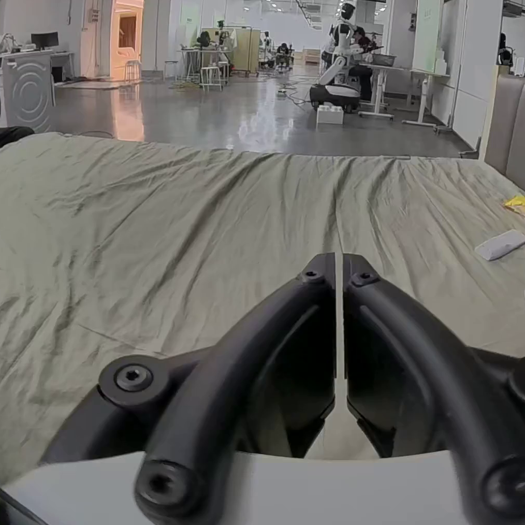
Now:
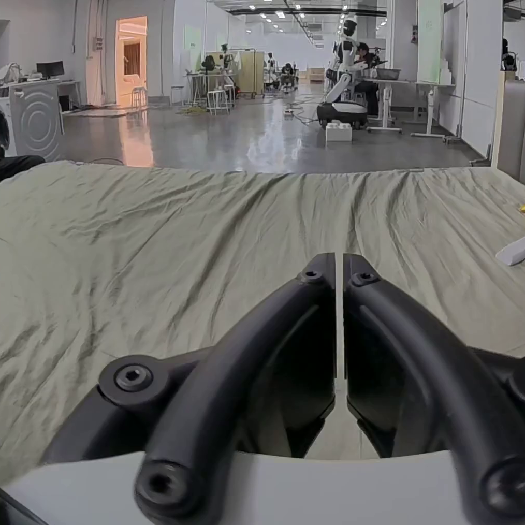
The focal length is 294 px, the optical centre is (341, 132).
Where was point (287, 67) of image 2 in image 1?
[282, 46]
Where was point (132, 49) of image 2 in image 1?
[128, 22]
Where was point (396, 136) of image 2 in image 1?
[387, 122]
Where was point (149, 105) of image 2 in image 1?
[142, 79]
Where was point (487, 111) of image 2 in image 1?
[480, 103]
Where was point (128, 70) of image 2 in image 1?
[123, 43]
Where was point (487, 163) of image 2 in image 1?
[475, 156]
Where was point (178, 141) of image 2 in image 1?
[170, 116]
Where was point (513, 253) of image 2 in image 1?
[493, 249]
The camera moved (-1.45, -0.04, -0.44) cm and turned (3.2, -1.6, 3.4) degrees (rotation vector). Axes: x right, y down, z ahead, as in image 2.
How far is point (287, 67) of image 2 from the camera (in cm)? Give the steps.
Match in image 1: (282, 46)
Lens distortion: small
Without the rotation = (282, 46) rotated by (-3.2, 1.6, -3.4) degrees = (287, 67)
Shift in x = 287 − 287 = 0 px, too small to triangulate
Estimated depth ≈ 669.6 cm
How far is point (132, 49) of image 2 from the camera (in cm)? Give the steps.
Match in image 1: (128, 22)
Lens distortion: too large to triangulate
Estimated depth ≈ 590.5 cm
